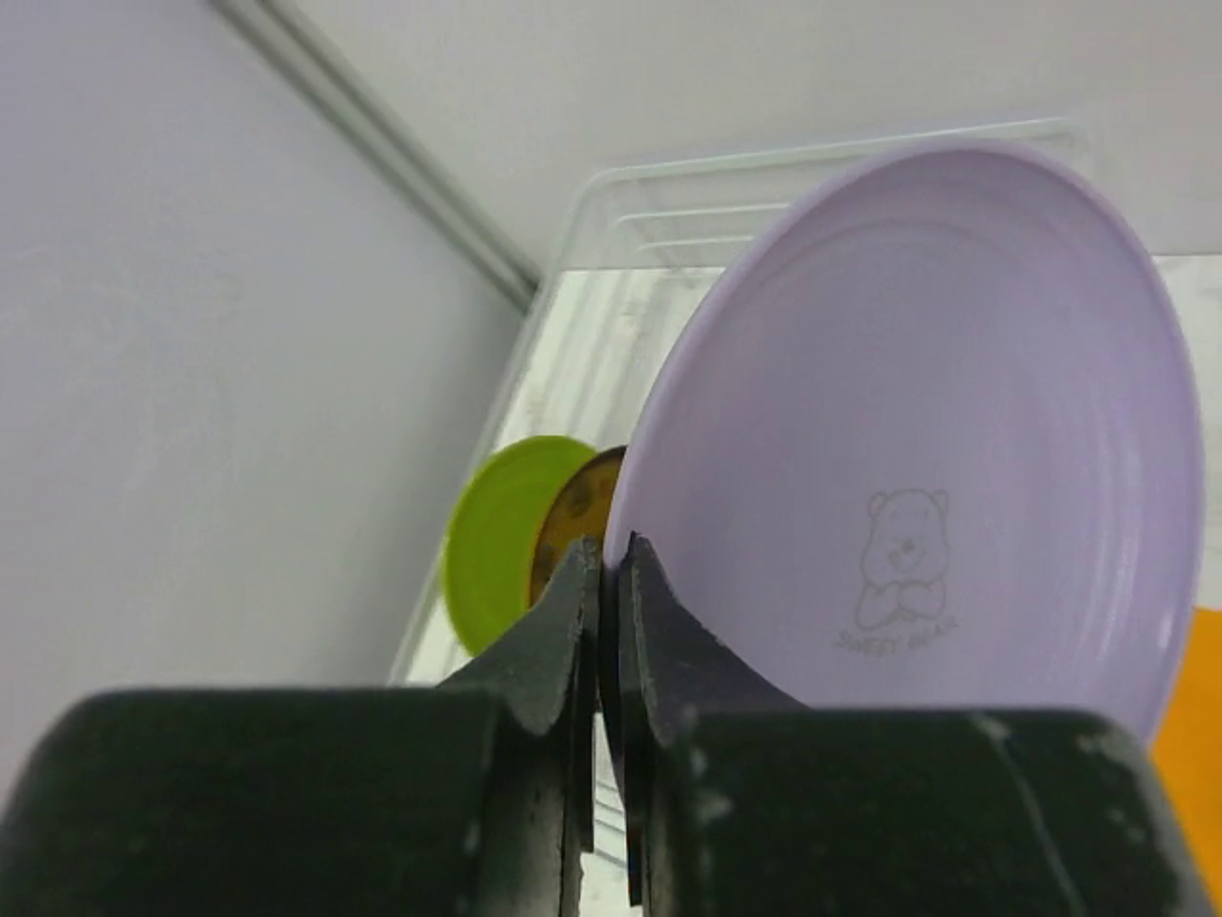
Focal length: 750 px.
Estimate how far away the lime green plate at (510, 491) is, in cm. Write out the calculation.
Actual span ≈ 12.4 cm
Edge pixels: (457, 635), (544, 435)
Apparent span = sqrt((544 - 457)^2 + (635 - 435)^2) = 218 px
Distance = focal length * actual span / apparent span = 750 * 12.4 / 218 = 42.7 cm
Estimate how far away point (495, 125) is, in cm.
51.0
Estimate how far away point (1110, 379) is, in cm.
20.3
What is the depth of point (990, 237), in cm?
18.0
